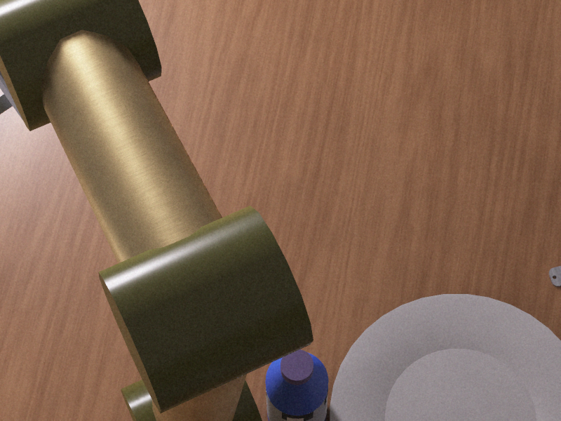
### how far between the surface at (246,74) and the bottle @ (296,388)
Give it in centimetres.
42

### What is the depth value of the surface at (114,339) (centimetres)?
160

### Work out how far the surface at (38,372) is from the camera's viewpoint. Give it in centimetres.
159

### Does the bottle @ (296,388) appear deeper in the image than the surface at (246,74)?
no

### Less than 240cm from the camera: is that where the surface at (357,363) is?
yes

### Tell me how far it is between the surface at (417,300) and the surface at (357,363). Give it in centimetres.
9

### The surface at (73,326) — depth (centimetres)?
161

